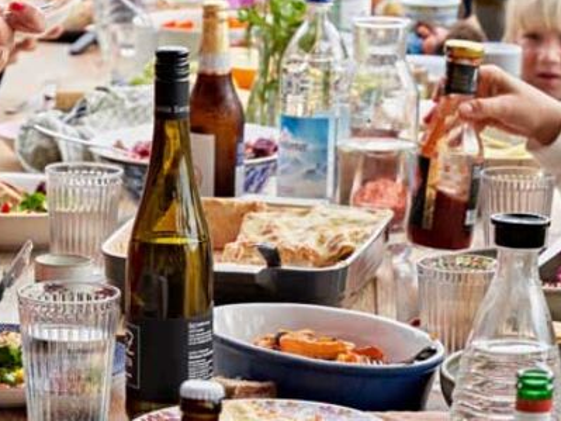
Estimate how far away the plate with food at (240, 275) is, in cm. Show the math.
Edges: (102, 244), (385, 252)
Real size ≈ 32.3 cm
Apparent size = √((385 − 102)² + (252 − 244)²) = 283 px
Focal length ≈ 3710 px
Depth = focal length × real size / apparent size = 3710 × 32.3 / 283 = 423.4 cm
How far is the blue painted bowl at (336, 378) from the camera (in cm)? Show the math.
Edges: (213, 326), (442, 362)
Real size ≈ 22.9 cm
Apparent size = √((442 − 213)² + (362 − 326)²) = 232 px
Depth = focal length × real size / apparent size = 3710 × 22.9 / 232 = 366.2 cm
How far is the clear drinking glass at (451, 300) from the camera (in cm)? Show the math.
Edges: (454, 251), (454, 352)
Real size ≈ 10.9 cm
Apparent size = 352 − 251 = 101 px
Depth = focal length × real size / apparent size = 3710 × 10.9 / 101 = 400.4 cm
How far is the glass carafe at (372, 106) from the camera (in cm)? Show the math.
Edges: (393, 17), (368, 207)
Real size ≈ 26.3 cm
Apparent size = √((393 − 368)² + (207 − 17)²) = 192 px
Depth = focal length × real size / apparent size = 3710 × 26.3 / 192 = 508.2 cm
